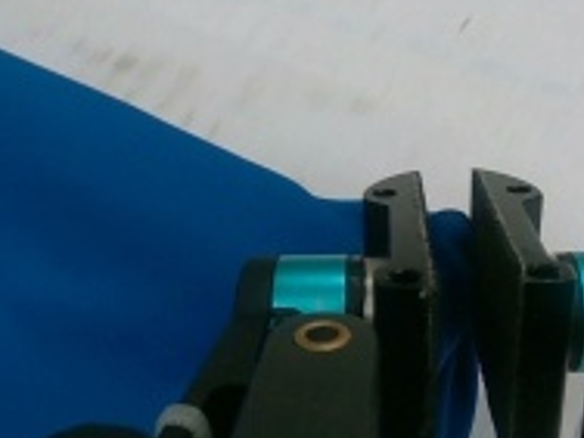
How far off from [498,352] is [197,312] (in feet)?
0.218

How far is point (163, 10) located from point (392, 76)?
3.27 inches

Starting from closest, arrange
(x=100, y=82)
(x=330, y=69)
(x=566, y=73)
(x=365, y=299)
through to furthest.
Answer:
(x=365, y=299), (x=566, y=73), (x=330, y=69), (x=100, y=82)

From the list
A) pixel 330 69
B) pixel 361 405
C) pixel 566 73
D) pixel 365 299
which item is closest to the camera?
pixel 361 405

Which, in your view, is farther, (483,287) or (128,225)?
(128,225)

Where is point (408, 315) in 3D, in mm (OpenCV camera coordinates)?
(14, 12, 81)

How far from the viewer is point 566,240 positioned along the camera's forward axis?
14.1 centimetres

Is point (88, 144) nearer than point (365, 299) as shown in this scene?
No

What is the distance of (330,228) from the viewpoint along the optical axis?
0.138m

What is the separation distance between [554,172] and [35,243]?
0.119 metres

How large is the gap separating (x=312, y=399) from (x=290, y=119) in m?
0.126

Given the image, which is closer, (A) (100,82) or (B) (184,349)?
(B) (184,349)

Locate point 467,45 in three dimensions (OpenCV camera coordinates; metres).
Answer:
(0.048, -0.047, 0.180)

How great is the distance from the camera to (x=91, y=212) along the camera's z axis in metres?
0.157

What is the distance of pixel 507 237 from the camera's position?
0.284 ft

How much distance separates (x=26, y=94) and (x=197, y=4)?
64 mm

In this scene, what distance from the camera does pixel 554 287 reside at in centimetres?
7.7

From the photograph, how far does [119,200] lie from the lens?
0.156 m

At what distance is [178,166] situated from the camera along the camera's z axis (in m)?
0.158

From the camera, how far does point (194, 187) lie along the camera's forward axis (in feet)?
0.498

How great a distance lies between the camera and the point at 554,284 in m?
0.077

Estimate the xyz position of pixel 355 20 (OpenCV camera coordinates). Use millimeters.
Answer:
(19, -58, 196)

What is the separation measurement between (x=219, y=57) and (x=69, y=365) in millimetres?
102
